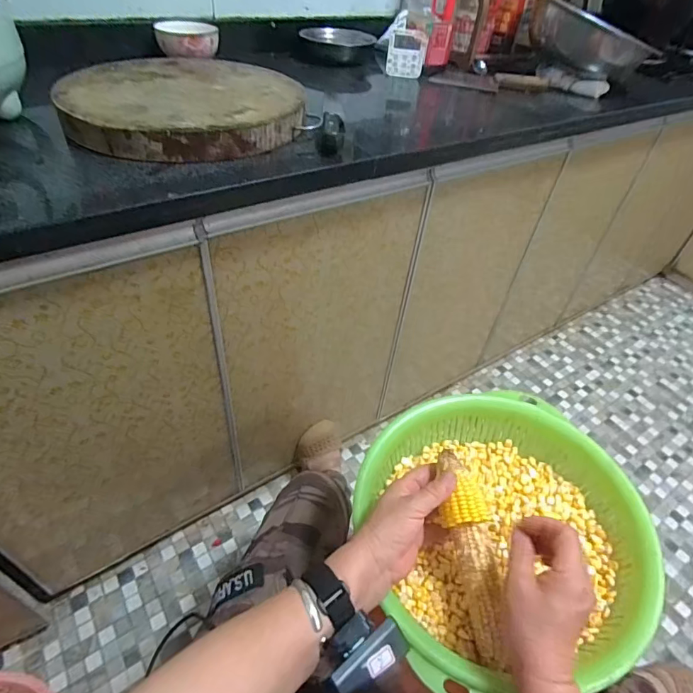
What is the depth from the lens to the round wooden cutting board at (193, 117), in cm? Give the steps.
Opposite edges: (51, 102), (306, 102)
True size across the view ~ 36.4 cm
Size in pixels = 306 - 51 = 255 px
Focal length ~ 450 px
Distance = focal length * true size / size in pixels = 450 * 36.4 / 255 = 64.2 cm
